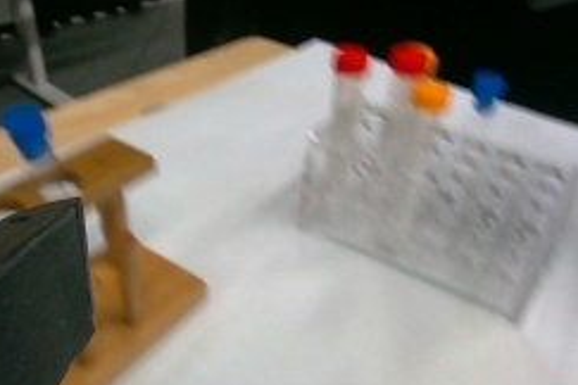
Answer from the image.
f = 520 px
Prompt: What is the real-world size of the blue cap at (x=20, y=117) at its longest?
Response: 22mm

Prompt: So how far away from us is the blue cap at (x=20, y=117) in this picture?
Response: 210mm

